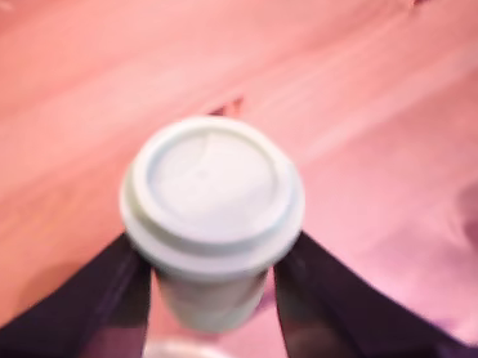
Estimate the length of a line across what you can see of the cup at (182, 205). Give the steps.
Actual size ~ 3.0 cm
Edge pixels: (127, 173), (277, 261)
Size in the image = sqrt((277 - 127)**2 + (261 - 173)**2) = 174 px
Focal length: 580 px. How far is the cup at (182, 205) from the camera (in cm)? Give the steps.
Depth = focal length * actual size / size in the image = 580 * 3.0 / 174 = 10.0 cm
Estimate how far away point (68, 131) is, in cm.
28.7
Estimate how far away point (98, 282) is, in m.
0.096
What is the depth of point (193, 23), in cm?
31.5
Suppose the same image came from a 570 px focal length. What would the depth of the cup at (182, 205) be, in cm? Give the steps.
Depth = focal length * actual size / size in the image = 570 * 3.0 / 174 = 9.8 cm
